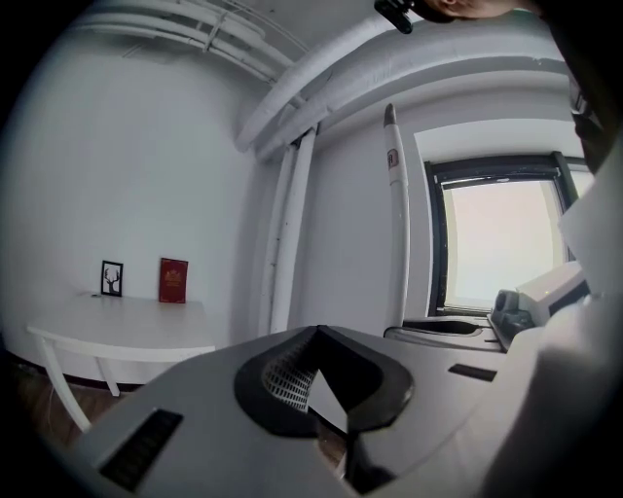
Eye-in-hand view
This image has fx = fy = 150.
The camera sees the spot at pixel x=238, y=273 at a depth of 1025 millimetres.
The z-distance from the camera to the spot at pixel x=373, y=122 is 702 millimetres.
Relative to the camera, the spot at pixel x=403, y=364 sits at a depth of 52 millimetres.
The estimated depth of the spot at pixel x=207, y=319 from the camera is 845 millimetres.
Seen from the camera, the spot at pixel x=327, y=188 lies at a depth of 925 millimetres.
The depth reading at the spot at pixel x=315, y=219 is 962 millimetres.
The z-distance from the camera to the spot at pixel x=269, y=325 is 806 millimetres.
